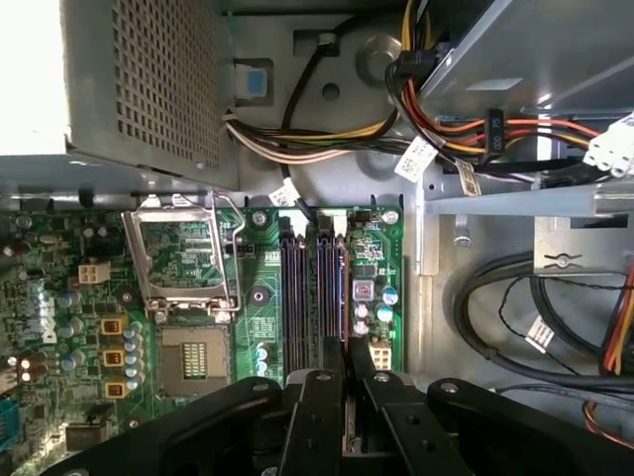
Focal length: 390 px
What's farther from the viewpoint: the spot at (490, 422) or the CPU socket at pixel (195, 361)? CPU socket at pixel (195, 361)
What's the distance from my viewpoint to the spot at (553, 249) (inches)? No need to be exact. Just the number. 7
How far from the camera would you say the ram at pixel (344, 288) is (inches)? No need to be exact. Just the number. 8
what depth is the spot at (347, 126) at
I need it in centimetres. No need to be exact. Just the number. 22
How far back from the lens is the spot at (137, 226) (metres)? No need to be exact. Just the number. 0.20
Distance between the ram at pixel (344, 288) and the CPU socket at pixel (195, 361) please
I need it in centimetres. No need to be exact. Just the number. 9
